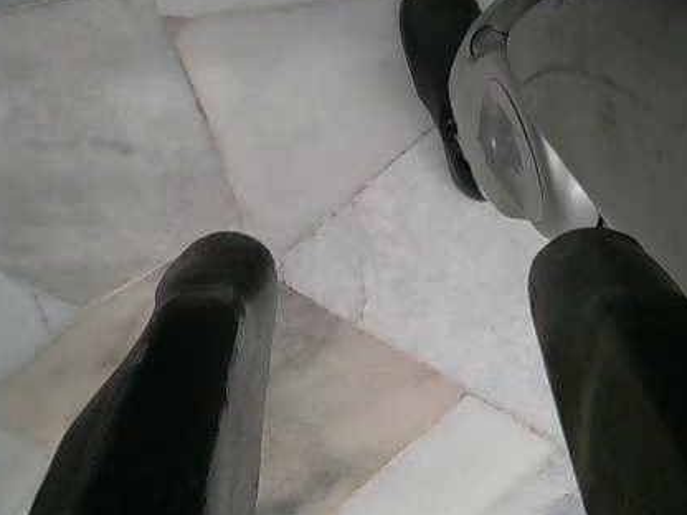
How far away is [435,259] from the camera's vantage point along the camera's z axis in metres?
0.624

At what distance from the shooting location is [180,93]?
60.1 centimetres

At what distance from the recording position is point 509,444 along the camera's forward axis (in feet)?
2.214

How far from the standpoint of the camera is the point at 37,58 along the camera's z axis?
23.73 inches

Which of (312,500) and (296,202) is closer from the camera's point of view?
(296,202)

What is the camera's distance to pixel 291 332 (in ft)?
2.183

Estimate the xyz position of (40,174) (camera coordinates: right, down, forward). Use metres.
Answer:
(-0.290, -0.080, 0.638)

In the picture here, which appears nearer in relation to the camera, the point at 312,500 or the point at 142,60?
the point at 142,60

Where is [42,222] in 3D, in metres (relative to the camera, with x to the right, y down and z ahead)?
(-0.295, -0.035, 0.654)

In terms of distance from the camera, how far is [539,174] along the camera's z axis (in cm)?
24.5

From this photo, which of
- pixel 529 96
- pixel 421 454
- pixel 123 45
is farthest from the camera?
pixel 421 454

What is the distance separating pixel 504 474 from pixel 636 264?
654 millimetres

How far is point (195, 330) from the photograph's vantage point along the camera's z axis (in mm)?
74

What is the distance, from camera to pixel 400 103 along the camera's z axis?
58.5 cm

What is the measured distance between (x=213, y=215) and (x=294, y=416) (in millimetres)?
226

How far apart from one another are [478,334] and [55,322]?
427 millimetres

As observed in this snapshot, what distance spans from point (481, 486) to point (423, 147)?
0.358 m
